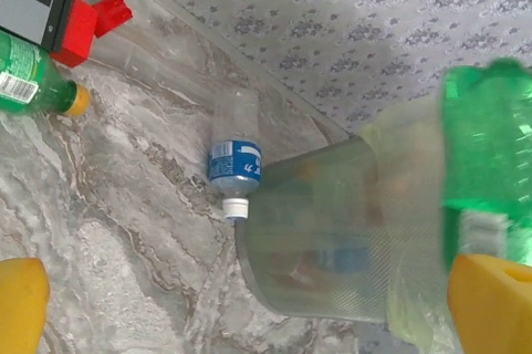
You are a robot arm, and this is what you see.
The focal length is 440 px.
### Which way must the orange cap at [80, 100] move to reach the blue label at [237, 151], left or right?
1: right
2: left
1

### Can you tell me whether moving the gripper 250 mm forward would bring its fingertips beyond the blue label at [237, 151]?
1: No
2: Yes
1

